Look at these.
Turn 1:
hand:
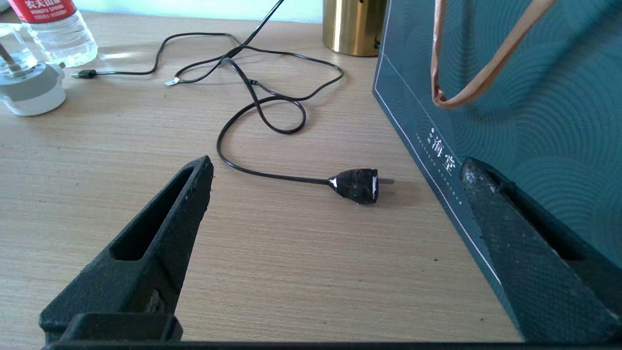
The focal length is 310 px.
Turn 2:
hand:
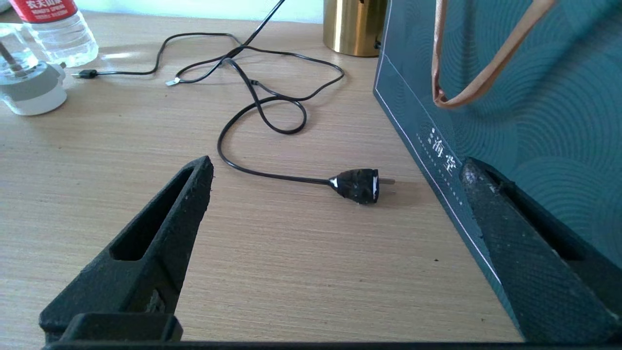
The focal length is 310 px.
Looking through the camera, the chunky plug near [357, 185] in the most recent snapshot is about 0.282 m away.
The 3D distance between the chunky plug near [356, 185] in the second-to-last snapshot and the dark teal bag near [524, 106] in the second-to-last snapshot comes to 0.140 m.
